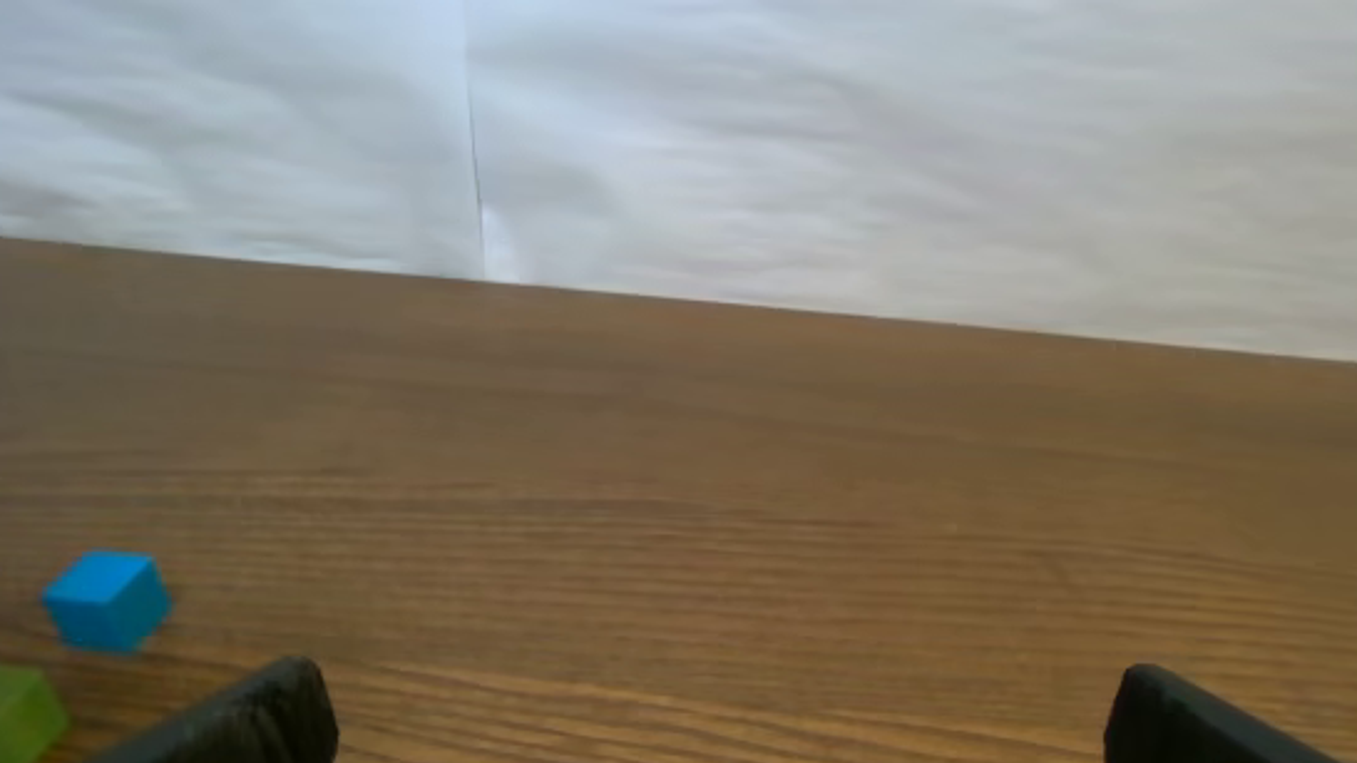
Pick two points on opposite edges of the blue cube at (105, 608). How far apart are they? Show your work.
Physical size ≈ 3.7 cm
Edge pixels: (105, 552), (105, 649)
Apparent size = 649 − 552 = 97 px
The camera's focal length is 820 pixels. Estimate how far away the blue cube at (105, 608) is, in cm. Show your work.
Depth = focal length × physical size ÷ apparent size = 820 × 3.7 ÷ 97 = 31.3 cm
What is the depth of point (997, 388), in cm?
54.3
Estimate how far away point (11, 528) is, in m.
0.366
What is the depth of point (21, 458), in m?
0.411
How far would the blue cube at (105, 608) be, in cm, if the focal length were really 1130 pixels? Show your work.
Depth = focal length × physical size ÷ apparent size = 1130 × 3.7 ÷ 97 = 43.1 cm
